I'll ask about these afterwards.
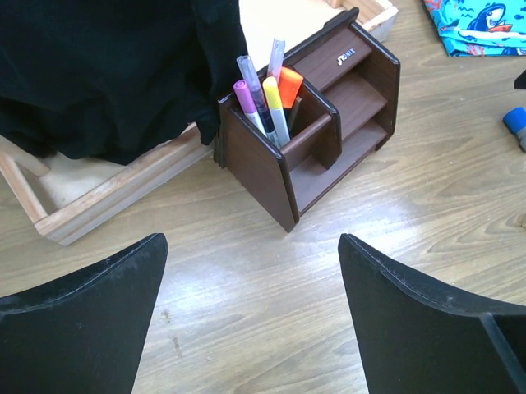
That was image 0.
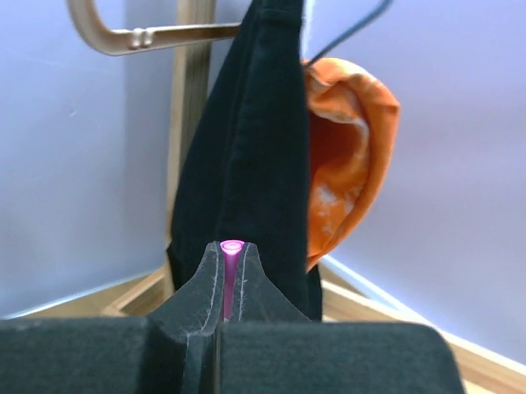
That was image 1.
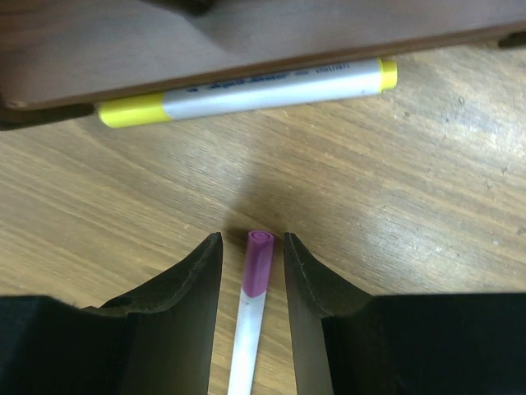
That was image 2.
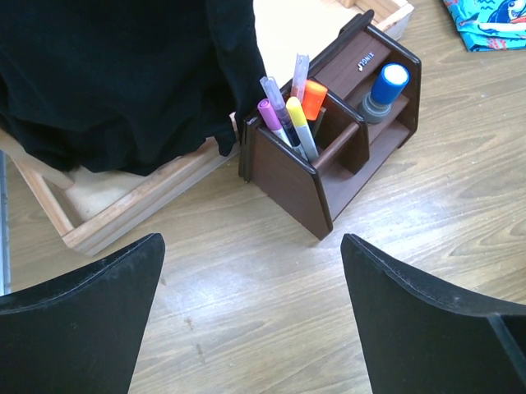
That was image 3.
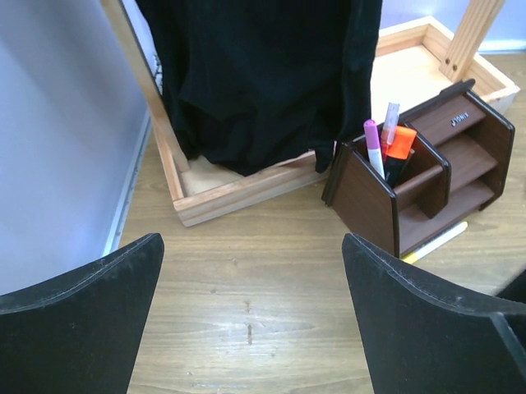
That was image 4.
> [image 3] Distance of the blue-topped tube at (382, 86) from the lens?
Around 31.6 centimeters.
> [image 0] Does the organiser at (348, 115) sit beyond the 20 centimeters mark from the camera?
Yes.
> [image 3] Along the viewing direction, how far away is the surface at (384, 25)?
Around 46.2 centimeters.
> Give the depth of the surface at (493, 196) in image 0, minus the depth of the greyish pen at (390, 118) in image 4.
10.1 centimeters.
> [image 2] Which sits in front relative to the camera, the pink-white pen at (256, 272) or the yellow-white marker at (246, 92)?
The yellow-white marker.
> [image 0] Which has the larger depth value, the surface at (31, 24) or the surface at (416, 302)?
The surface at (31, 24).
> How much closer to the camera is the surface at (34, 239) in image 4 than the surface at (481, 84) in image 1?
12.0 centimeters.
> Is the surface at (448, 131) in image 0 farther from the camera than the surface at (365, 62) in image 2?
Yes.
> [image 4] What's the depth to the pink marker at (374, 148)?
Around 33.9 centimeters.
